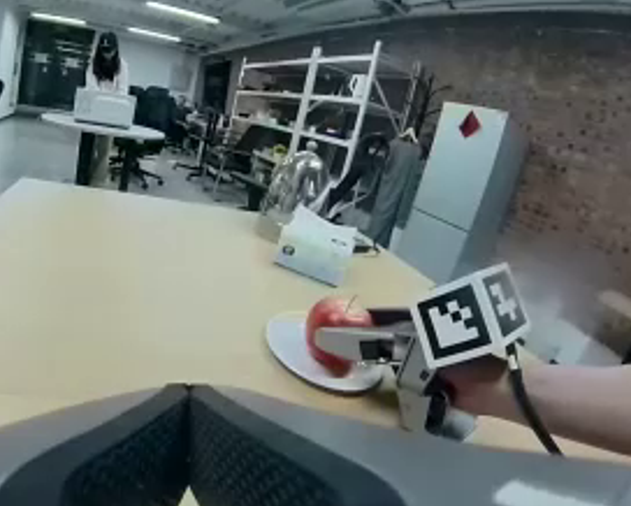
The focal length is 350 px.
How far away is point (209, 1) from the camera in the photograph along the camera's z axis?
4358 mm

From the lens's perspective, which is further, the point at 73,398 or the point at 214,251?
the point at 214,251

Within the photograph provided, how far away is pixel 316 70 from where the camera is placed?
3.864 metres

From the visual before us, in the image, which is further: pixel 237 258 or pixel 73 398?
pixel 237 258

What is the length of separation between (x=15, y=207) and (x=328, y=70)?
165.64 inches

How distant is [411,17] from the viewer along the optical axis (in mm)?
3439

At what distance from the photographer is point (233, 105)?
4768mm

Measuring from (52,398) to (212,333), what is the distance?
0.207 m

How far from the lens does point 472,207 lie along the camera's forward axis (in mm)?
2543

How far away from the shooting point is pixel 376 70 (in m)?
3.466

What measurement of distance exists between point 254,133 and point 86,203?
3775 millimetres

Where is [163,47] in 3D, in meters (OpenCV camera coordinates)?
(-2.116, -3.168, 4.451)

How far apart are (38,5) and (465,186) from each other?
19.565 ft

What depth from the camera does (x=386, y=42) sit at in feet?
12.290

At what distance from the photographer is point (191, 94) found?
191.71 inches

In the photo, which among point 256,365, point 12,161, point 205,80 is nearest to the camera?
point 256,365

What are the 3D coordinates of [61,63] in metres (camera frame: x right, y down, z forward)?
(-3.609, -2.902, 3.833)

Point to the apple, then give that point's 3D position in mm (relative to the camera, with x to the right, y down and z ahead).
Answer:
(330,312), at (18, 68, 419)
